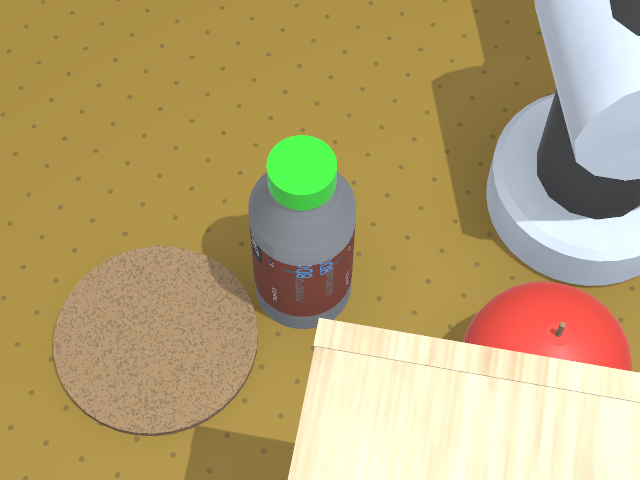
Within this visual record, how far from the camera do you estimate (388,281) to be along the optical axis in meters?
0.622

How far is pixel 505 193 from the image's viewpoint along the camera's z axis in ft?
1.996

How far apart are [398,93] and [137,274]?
17.8cm

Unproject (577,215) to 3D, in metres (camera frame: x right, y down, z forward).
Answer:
(0.127, -0.012, 0.601)

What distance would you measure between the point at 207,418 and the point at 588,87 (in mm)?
236

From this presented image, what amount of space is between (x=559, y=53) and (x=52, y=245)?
27.7 centimetres

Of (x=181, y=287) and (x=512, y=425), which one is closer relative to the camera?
(x=512, y=425)

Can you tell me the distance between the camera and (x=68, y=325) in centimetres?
60.5

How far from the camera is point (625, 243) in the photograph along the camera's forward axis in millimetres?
594

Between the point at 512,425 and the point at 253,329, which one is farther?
the point at 253,329

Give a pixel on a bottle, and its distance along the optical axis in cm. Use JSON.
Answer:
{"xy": [302, 234], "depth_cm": 53.2}

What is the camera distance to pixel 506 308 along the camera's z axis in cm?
54.4

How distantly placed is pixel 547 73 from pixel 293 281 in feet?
0.711

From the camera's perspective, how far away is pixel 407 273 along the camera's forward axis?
62.5cm

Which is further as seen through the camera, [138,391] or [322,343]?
[138,391]

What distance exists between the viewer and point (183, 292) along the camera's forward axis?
0.614 metres

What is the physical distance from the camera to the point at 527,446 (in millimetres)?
395

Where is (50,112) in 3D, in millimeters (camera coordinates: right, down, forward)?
(-148, -70, 670)
